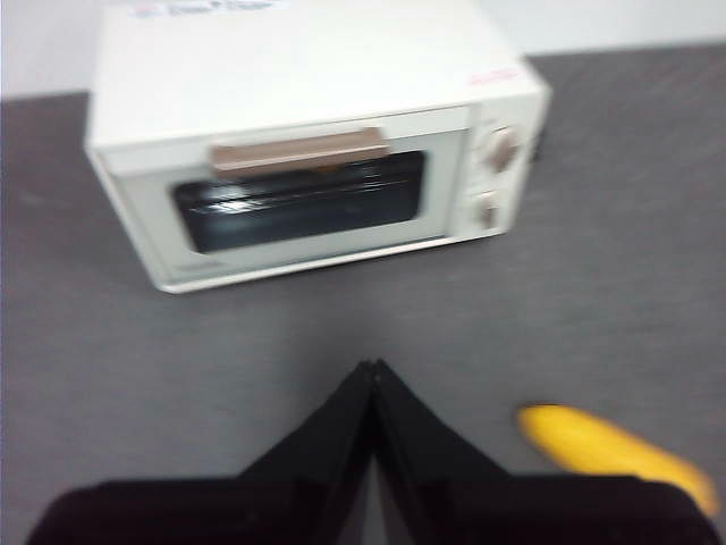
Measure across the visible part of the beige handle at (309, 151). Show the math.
Real span ≈ 12.9 cm
Edge pixels: (211, 163), (384, 142)
Span in the image = √((384 - 211)² + (163 - 142)²) = 174 px
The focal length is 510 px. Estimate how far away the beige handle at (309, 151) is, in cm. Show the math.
Distance = focal length · real span / span in the image = 510 · 12.9 / 174 = 37.8 cm
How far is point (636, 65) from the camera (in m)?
0.828
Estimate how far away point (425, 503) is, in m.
0.066
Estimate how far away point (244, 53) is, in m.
0.444
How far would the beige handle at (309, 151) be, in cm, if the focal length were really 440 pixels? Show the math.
Distance = focal length · real span / span in the image = 440 · 12.9 / 174 = 32.6 cm
